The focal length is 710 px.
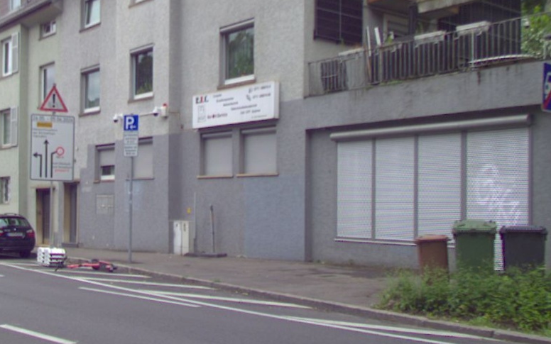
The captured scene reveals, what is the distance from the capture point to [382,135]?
16.0 metres

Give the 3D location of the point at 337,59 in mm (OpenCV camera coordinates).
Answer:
(1456, -2699, 18443)

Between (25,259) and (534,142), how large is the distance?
15.1 metres

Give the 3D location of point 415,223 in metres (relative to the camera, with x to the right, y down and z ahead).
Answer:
(2.79, 1.03, 15.56)

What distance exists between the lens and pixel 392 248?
16.0m

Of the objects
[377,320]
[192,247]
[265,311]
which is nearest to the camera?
[377,320]

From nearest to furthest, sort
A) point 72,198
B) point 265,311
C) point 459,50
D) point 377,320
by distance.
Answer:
point 377,320
point 265,311
point 459,50
point 72,198

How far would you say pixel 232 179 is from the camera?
19.2 metres

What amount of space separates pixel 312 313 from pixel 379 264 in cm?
565

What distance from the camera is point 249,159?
1904 centimetres

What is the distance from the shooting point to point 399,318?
9.82 meters

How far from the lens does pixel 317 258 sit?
1735 centimetres

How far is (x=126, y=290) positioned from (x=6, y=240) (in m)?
9.09

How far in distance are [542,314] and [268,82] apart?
33.8 feet

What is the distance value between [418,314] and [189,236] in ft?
35.7

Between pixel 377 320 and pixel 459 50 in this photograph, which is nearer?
pixel 377 320

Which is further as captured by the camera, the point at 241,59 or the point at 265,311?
the point at 241,59

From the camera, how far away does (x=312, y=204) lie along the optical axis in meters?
17.5

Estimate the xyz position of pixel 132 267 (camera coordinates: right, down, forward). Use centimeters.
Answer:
(-362, 236, 1776)

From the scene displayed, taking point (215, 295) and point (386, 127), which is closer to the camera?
point (215, 295)

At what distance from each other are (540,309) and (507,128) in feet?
18.3

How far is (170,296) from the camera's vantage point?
1251 cm

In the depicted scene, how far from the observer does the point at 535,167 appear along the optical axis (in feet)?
45.8
